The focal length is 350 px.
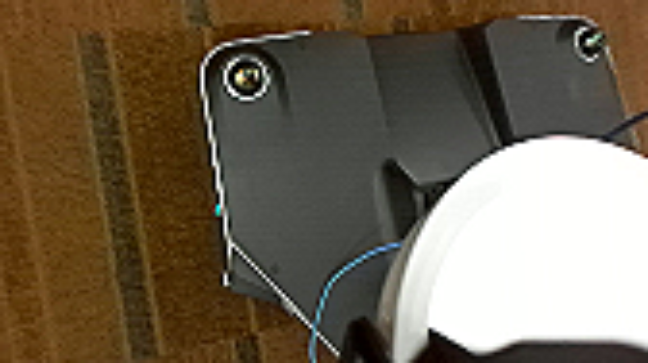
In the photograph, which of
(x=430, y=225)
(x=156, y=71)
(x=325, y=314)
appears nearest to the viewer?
(x=430, y=225)

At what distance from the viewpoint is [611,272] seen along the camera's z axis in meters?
0.139

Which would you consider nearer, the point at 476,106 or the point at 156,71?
the point at 476,106

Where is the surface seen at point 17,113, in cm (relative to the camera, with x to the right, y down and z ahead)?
(-53.6, -11.8, 61.1)

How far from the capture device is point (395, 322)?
0.120 meters

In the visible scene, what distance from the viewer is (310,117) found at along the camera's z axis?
43.1cm

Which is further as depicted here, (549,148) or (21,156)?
(21,156)

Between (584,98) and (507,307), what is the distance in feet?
1.965

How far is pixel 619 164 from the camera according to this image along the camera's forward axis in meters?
0.130

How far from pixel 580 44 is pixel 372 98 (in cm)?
40.1

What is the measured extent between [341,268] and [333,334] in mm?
76

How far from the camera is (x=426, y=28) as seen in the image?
2.652 ft

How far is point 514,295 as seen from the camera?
0.441ft

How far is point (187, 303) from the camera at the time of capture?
67.4 centimetres

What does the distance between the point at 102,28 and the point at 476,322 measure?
2.513 ft

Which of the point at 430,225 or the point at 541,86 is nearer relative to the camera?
the point at 430,225

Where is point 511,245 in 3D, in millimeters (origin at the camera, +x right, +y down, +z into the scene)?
(72, 24, 134)

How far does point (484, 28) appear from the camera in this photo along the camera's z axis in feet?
1.704

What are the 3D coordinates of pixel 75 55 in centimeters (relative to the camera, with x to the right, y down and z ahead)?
(-44.9, -22.7, 63.1)

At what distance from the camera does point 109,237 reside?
25.31 inches

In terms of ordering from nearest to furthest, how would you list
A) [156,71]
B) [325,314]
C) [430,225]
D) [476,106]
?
1. [430,225]
2. [325,314]
3. [476,106]
4. [156,71]

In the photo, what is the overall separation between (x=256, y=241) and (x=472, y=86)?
0.389m

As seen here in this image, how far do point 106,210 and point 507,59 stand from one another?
0.725 metres
